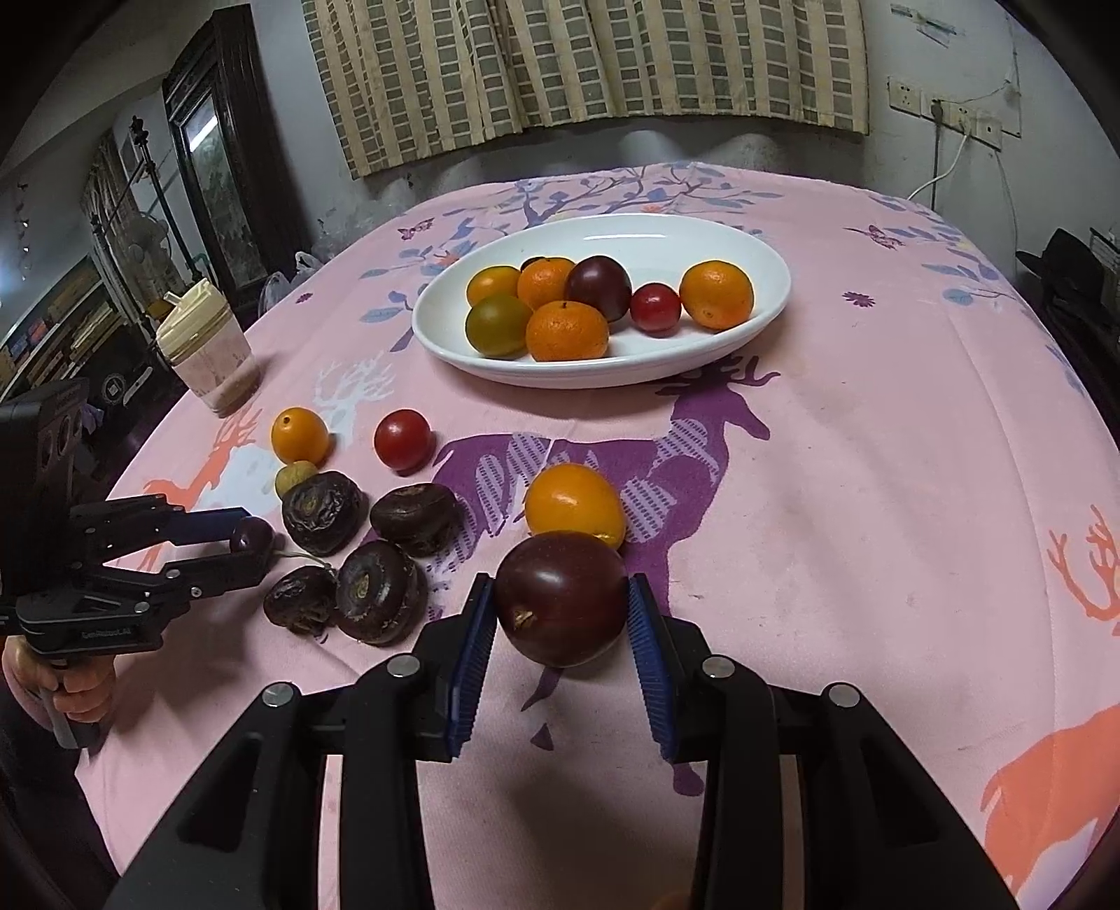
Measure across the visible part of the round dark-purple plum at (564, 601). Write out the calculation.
Actual span: about 3.9 cm
Edges: (544, 533), (583, 662)
Span in the image = sqrt((583 - 544)^2 + (662 - 533)^2) = 135 px
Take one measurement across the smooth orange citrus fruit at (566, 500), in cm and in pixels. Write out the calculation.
Actual span: about 3.7 cm
Edges: (525, 492), (624, 512)
Span in the image = sqrt((624 - 525)^2 + (512 - 492)^2) = 101 px
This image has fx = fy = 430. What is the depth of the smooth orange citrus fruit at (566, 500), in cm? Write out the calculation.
Depth = focal length * actual span / span in the image = 430 * 3.7 / 101 = 15.8 cm
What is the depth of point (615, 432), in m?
0.204
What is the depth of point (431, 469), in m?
0.214
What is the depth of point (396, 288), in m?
0.394
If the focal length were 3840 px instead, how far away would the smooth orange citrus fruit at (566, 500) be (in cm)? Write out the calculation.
Depth = focal length * actual span / span in the image = 3840 * 3.7 / 101 = 140.7 cm
